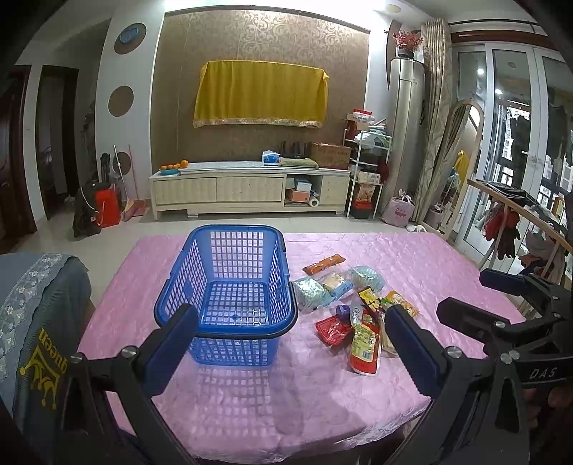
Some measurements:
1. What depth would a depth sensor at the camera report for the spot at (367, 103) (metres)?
1.83 m
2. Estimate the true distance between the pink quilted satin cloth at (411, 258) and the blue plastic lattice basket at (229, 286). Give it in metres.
0.56 m
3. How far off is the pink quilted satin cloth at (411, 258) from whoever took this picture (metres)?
0.63 m
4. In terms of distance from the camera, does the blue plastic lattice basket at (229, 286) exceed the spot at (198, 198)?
no
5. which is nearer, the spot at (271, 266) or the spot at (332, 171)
the spot at (271, 266)
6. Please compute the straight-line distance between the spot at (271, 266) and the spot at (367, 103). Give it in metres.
2.18 m
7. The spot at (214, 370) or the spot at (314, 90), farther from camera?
the spot at (314, 90)
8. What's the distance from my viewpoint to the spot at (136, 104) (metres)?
1.34 m
